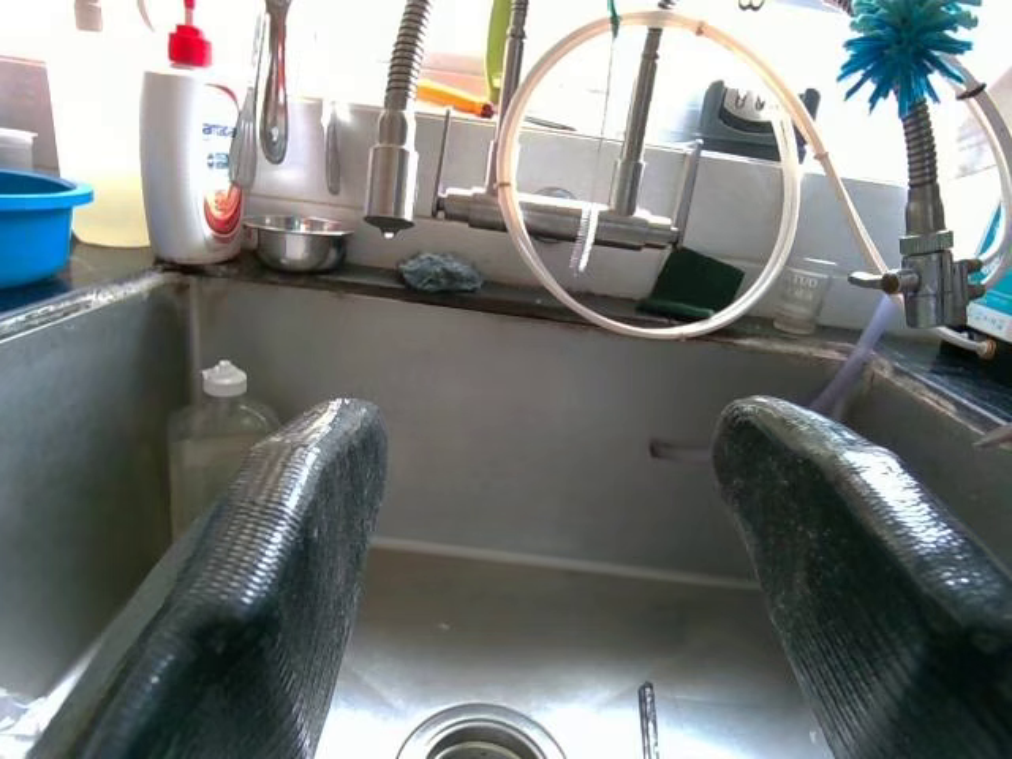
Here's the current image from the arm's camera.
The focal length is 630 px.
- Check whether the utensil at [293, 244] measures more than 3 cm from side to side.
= yes
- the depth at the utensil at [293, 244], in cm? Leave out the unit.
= 47.6
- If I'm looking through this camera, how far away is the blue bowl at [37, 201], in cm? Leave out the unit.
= 33.8
